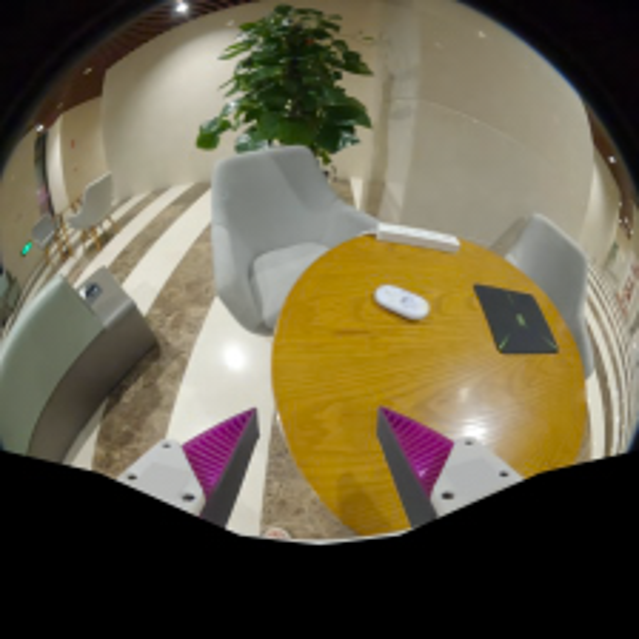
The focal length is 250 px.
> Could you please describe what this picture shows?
A wide, fisheye view shows a two-jawed gripper in front of a wooden table with a few items on it, surrounded by pale chairs, with a leafy green plant and a striped floor behind.
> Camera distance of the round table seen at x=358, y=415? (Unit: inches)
12.8 in
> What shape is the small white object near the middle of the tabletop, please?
A rounded, elongated oval.
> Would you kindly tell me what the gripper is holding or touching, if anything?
The gripper isn't holding anything; its jaws are open and empty.
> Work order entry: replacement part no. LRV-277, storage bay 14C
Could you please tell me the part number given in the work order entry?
The part number is LRV-277.
